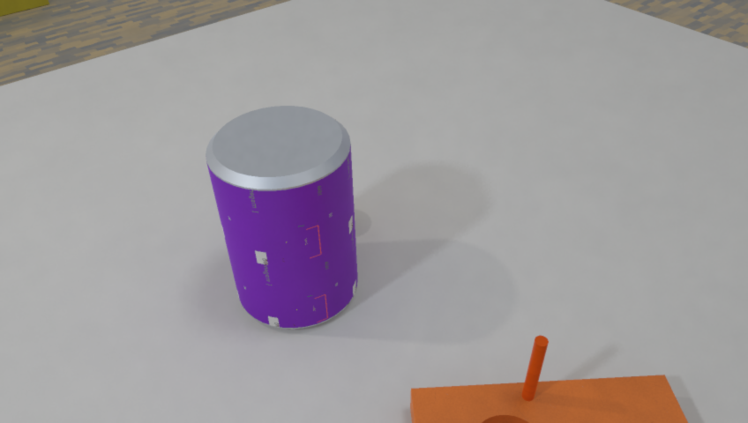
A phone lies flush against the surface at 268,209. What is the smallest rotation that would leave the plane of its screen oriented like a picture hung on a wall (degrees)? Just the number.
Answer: 0
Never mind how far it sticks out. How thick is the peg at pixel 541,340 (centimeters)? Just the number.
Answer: 0.6
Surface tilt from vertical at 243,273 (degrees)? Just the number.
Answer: 0
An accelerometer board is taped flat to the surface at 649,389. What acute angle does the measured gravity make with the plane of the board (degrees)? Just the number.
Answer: 90
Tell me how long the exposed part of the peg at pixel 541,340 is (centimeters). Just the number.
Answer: 4.3
